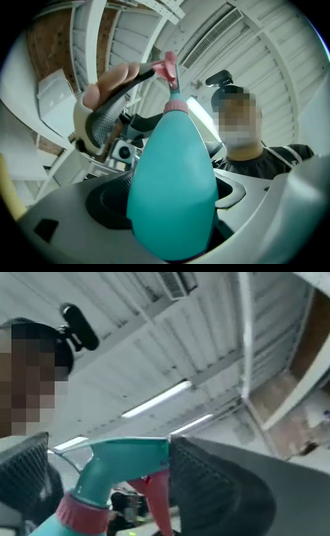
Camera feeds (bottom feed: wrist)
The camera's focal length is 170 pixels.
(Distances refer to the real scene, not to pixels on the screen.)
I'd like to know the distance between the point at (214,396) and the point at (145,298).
395.4 centimetres
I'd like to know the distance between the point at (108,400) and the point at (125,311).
190.1 centimetres
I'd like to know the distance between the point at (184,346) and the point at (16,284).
235.1 centimetres
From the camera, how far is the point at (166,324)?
205.6 centimetres
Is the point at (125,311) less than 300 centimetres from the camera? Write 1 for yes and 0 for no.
1
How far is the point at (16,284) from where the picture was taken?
83.7 centimetres
